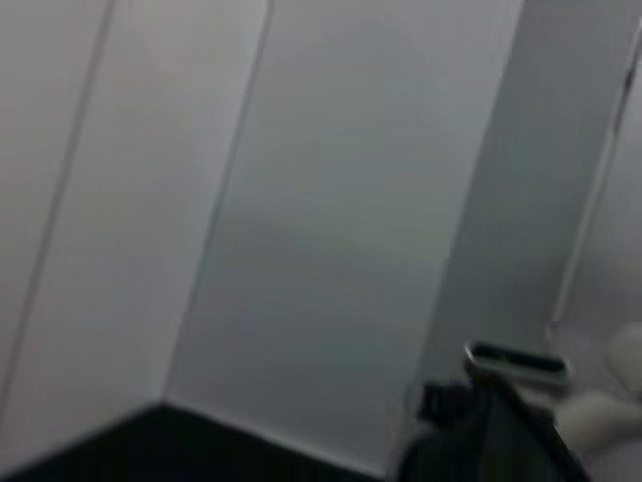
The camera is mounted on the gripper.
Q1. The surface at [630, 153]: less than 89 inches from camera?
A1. Yes

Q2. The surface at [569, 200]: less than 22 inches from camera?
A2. No

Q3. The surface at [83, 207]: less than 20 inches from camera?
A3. No

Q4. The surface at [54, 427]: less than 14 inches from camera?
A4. No

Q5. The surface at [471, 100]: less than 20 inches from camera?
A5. No

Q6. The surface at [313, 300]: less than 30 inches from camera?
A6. No

